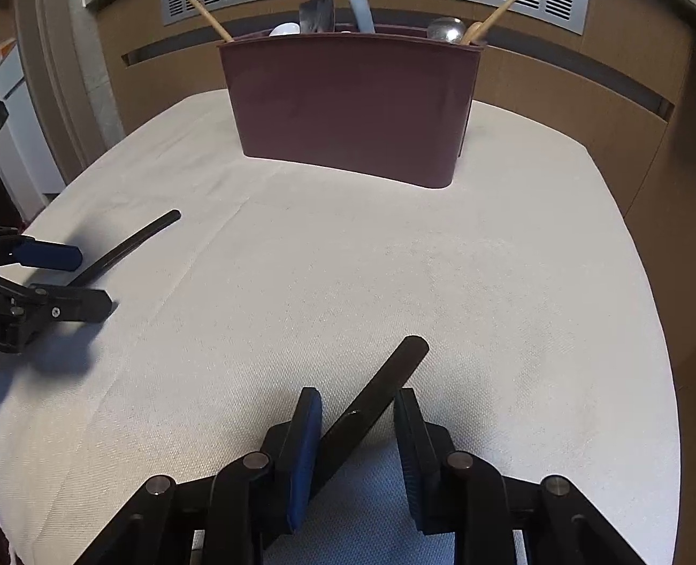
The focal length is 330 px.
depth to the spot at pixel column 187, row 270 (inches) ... 6.8
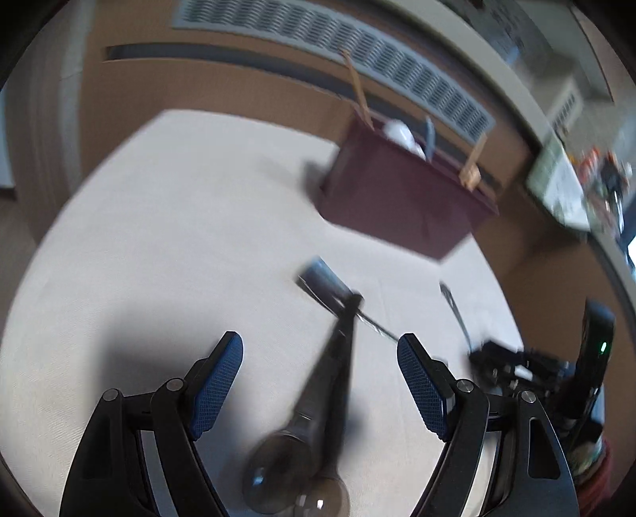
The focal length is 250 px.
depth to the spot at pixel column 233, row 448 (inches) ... 3.7
